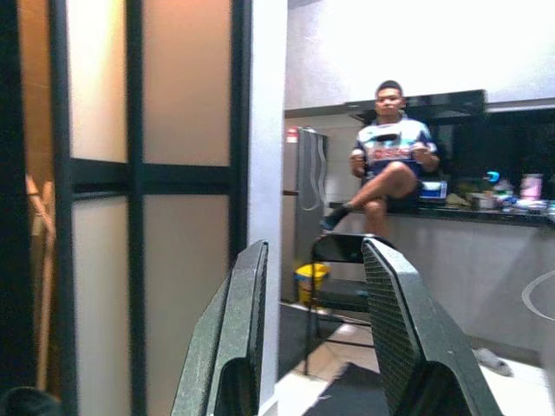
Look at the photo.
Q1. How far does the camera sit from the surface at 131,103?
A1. 920 millimetres.

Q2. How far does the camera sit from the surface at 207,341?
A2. 72 millimetres.

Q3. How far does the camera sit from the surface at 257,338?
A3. 74 millimetres.

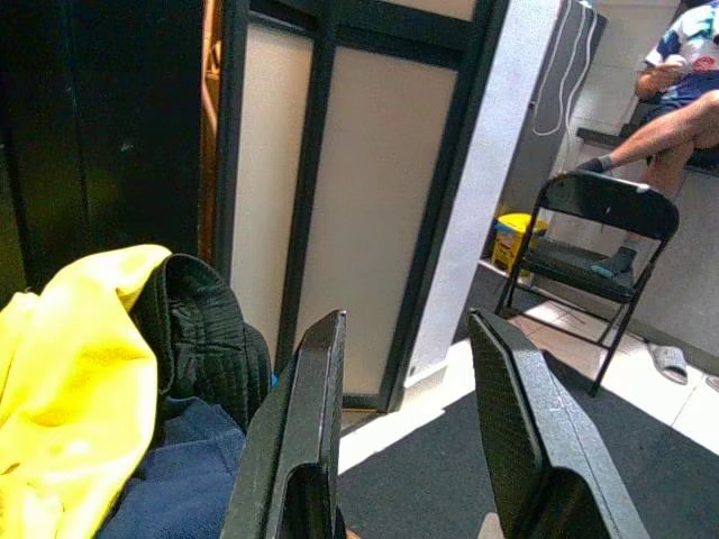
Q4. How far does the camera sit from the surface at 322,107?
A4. 858 millimetres.

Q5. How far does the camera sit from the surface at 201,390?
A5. 247 millimetres.

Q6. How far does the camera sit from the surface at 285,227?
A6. 940 millimetres.

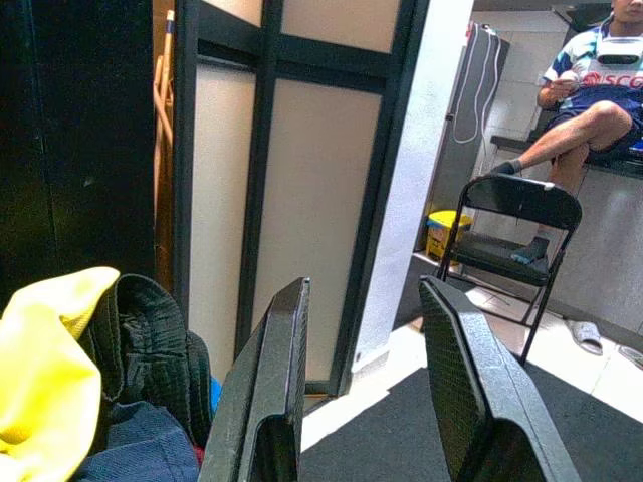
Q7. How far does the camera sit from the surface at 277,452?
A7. 68 millimetres.

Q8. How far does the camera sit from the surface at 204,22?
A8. 712 millimetres.

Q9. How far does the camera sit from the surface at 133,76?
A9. 347 millimetres.

